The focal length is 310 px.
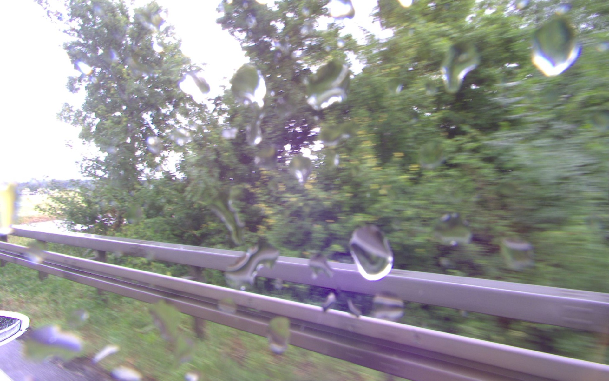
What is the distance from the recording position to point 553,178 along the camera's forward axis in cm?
275

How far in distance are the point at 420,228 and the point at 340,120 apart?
277 centimetres

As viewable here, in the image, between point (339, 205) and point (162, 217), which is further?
point (162, 217)

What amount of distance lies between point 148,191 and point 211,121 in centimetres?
240

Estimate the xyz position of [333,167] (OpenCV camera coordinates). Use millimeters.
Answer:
(443, -438, 4846)

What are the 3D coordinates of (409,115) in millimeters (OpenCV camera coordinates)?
(1644, -1221, 4880)

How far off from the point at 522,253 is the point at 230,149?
4833 millimetres

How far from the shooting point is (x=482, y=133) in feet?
18.8

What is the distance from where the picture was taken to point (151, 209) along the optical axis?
7755 mm

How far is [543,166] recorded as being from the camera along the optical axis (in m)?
2.88

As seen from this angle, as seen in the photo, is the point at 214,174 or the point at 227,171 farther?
the point at 227,171

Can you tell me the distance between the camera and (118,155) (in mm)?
8486

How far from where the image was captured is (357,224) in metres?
4.11

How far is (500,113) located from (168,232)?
6878 millimetres

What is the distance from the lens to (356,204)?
464 centimetres

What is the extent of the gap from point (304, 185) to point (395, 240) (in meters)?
1.62

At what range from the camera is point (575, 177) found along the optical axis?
2.87 metres

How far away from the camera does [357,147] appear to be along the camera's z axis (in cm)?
487

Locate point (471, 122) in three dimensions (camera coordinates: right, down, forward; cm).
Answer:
(297, -126, 555)

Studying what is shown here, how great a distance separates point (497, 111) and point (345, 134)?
265 cm

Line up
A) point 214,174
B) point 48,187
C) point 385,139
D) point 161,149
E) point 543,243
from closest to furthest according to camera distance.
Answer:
point 543,243 → point 385,139 → point 214,174 → point 48,187 → point 161,149

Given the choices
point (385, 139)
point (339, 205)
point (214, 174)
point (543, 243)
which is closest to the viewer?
point (543, 243)

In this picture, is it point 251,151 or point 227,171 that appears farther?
point 227,171
